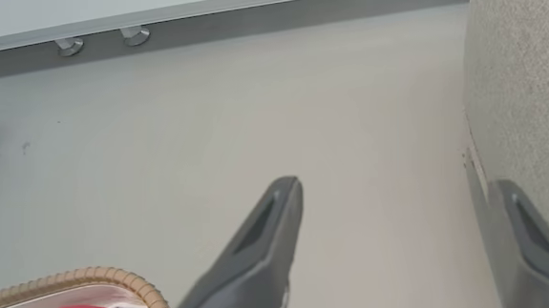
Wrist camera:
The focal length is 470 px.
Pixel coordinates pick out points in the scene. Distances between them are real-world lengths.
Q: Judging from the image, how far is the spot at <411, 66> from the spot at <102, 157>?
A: 39.6 centimetres
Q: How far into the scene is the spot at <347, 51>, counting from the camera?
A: 61.5 centimetres
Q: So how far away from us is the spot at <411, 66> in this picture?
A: 56.9 centimetres
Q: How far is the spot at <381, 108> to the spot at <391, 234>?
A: 16.4 centimetres
